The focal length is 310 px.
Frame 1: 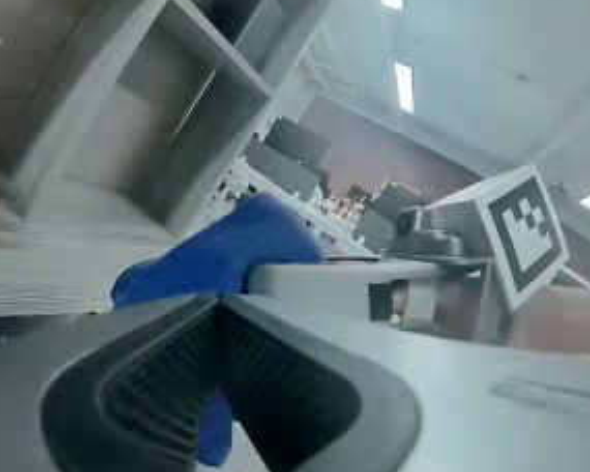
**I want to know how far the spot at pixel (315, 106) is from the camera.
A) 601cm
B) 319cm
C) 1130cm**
A)

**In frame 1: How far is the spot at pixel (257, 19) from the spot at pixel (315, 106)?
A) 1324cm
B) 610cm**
B)

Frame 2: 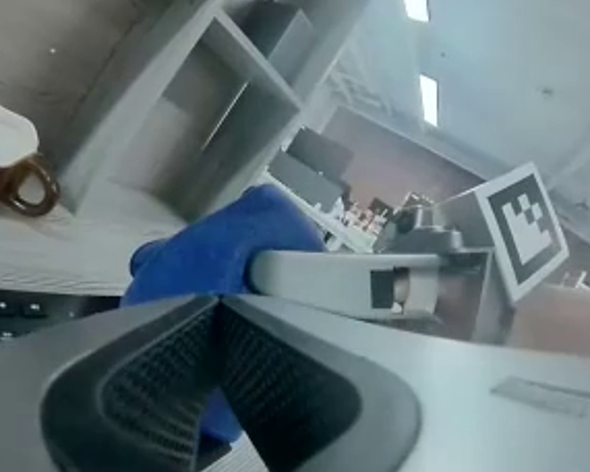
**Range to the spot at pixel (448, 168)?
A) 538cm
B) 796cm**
A)

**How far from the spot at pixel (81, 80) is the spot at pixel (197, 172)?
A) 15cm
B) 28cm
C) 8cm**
B)

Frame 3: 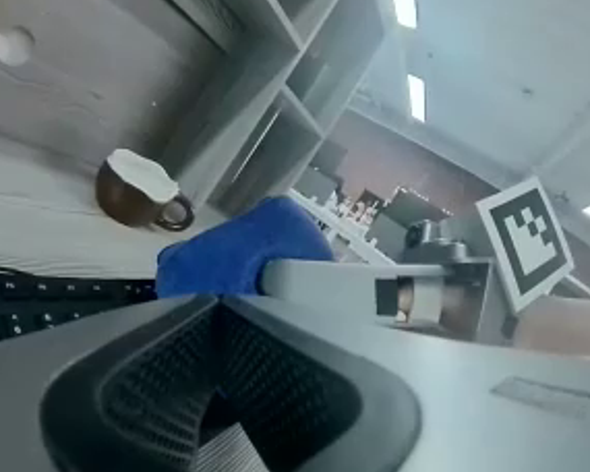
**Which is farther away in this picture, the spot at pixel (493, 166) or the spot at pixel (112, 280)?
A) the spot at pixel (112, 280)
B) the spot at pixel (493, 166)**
B)

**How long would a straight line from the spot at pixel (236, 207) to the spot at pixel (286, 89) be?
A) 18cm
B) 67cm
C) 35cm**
C)

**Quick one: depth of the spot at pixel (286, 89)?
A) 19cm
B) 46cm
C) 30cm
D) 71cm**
B)

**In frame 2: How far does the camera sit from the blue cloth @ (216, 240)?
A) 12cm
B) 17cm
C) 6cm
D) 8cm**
B)

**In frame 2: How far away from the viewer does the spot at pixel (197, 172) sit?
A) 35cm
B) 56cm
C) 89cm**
B)

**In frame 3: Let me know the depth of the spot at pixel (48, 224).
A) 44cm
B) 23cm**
B)

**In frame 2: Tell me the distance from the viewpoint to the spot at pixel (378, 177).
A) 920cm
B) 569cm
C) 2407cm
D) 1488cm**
B)

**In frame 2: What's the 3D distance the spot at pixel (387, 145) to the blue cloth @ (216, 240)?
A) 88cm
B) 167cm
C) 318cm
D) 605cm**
D)

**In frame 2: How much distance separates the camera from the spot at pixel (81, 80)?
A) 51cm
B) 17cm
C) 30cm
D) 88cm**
C)

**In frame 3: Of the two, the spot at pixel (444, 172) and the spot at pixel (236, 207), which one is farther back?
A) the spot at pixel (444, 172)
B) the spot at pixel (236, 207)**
A)

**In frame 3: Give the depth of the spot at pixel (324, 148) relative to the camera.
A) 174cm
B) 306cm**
B)

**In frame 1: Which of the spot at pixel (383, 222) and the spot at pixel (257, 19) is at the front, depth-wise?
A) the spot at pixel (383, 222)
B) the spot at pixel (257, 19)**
B)

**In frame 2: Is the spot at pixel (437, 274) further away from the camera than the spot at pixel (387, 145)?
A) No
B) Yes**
A)

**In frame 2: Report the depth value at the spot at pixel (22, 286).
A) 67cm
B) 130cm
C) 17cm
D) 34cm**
C)

